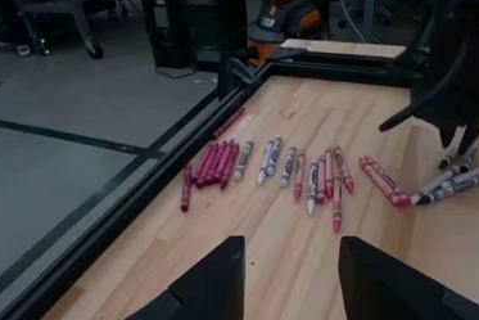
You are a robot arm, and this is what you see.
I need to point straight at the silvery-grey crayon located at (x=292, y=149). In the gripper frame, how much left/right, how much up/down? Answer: right: 2.6 centimeters, down: 8.1 centimeters
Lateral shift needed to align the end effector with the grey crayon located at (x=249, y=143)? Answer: left: 2.8 centimeters
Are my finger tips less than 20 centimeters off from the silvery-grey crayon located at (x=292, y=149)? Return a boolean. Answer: false
